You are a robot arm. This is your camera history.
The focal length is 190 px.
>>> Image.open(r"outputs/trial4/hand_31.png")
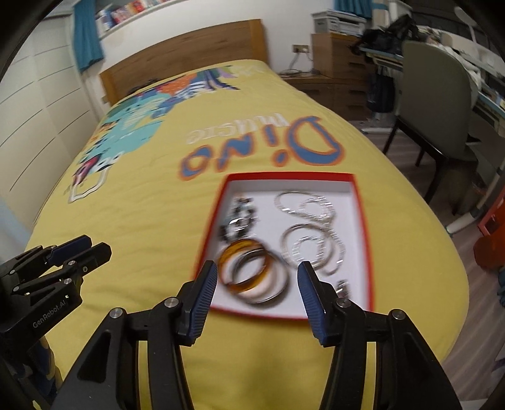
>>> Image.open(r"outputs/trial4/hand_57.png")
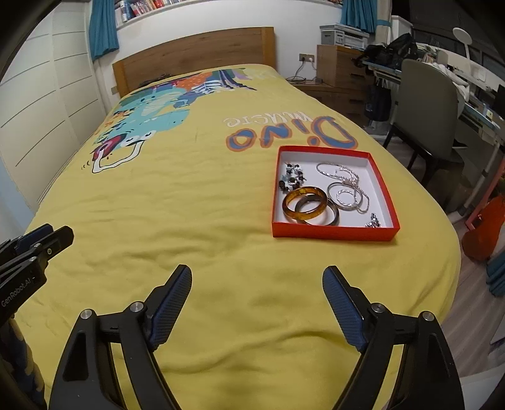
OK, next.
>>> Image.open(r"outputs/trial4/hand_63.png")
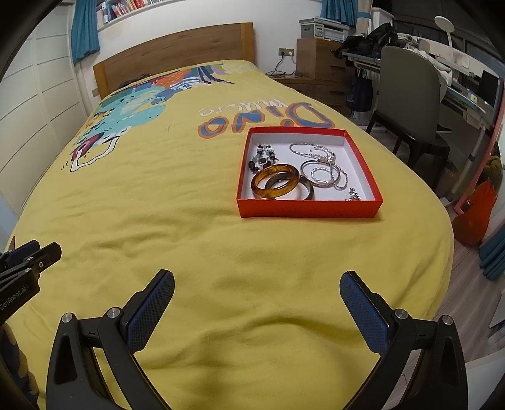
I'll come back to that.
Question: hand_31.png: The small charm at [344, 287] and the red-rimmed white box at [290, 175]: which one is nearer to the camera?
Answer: small charm

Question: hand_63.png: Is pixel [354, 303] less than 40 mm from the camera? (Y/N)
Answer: N

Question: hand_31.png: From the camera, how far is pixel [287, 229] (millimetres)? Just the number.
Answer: 272

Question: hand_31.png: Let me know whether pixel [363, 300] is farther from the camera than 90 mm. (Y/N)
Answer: Y

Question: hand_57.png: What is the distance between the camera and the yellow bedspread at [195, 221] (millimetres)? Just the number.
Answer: 318

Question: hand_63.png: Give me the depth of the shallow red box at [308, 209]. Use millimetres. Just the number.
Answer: 250

